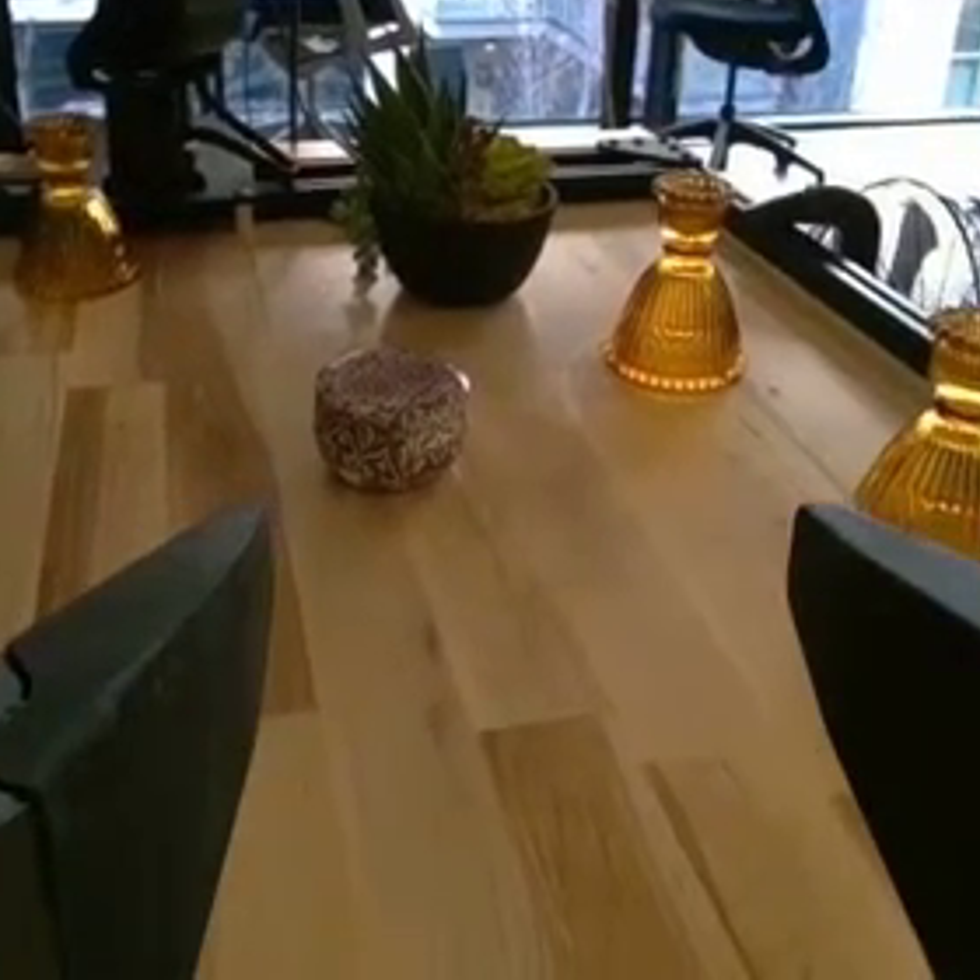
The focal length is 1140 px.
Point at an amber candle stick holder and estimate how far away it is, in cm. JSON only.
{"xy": [677, 337], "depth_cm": 54.5}
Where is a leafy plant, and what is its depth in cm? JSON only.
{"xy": [442, 169], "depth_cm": 59.3}
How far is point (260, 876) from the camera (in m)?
0.290
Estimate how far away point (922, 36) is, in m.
3.875
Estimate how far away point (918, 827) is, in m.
0.084
